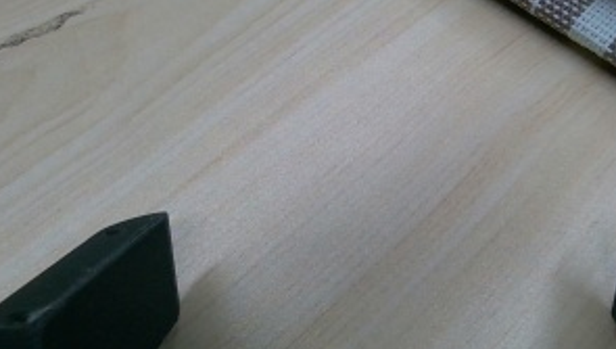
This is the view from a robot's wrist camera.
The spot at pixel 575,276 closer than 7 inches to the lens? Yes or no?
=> yes
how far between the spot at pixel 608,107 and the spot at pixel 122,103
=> roughly 5.2 inches
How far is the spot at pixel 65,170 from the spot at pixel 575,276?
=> roughly 5.0 inches
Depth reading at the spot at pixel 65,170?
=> roughly 4.8 inches
